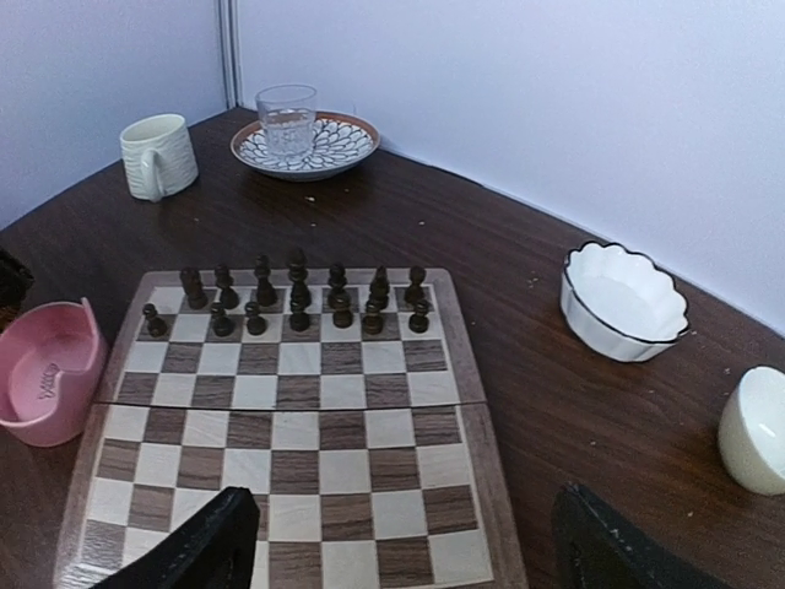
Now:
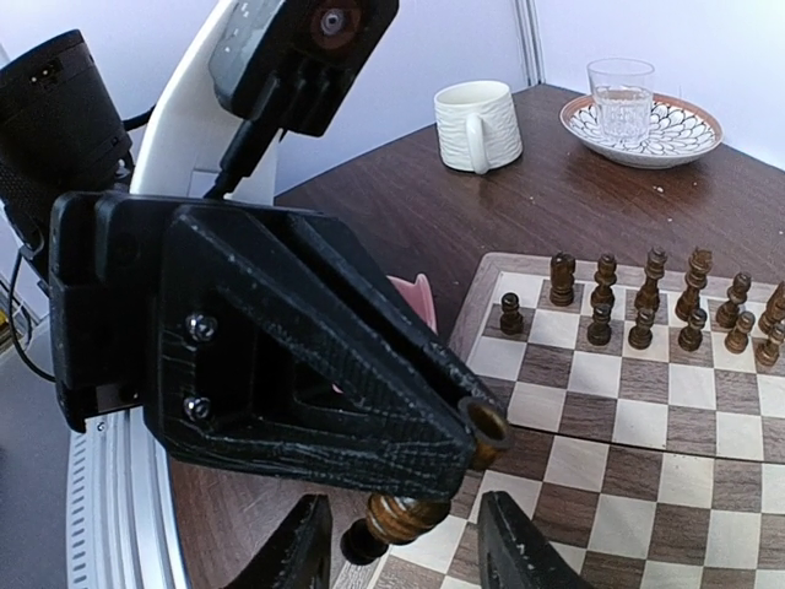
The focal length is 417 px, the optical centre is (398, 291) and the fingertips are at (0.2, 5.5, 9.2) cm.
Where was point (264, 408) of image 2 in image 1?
out of view
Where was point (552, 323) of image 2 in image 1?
[189, 323]
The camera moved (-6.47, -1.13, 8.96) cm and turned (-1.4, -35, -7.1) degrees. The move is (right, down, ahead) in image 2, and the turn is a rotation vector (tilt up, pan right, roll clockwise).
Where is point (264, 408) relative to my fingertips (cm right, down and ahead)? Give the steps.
In image 1: out of view, so can't triangulate
Estimated depth ≈ 11.0 cm
Right of the camera ≈ -3.8 cm
Down from the camera ≈ 3.3 cm
From the fingertips = (right, down, depth) - fingertips = (-3.8, 3.3, 11.0) - (0.2, 5.5, 9.2) = (-4.0, -2.2, 1.8) cm
If I closed now, would that point be between the fingertips? no
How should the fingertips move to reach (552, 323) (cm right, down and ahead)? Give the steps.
In image 1: (189, 323)
Lens distortion: too large to triangulate
Estimated depth ≈ 25.9 cm
Right of the camera ≈ 10.1 cm
Down from the camera ≈ 2.1 cm
From the fingertips = (right, down, depth) - fingertips = (10.1, 2.1, 25.9) - (0.2, 5.5, 9.2) = (9.9, -3.4, 16.7) cm
If I closed now, would that point be between the fingertips? no
